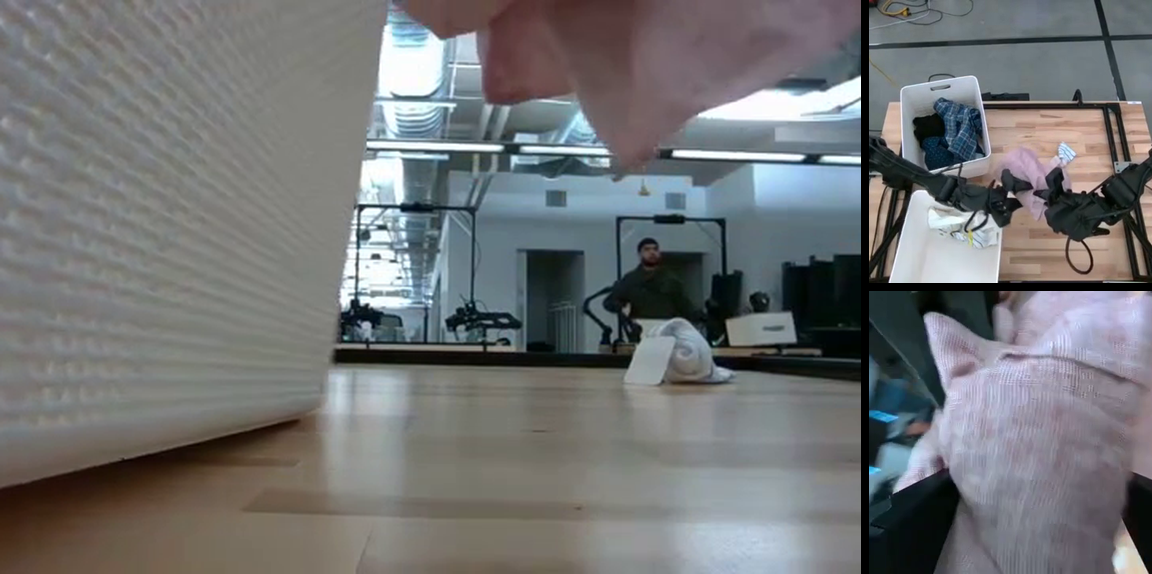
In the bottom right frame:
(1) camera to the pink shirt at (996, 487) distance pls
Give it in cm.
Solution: About 7.7 centimeters.
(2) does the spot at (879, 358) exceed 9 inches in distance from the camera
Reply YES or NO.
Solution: NO.
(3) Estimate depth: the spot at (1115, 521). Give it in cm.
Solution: About 8.3 centimeters.
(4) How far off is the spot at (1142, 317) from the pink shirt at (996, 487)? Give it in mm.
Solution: About 75 millimeters.
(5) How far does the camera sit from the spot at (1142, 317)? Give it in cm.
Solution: About 8.6 centimeters.
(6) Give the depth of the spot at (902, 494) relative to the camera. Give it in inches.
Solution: About 3.0 inches.
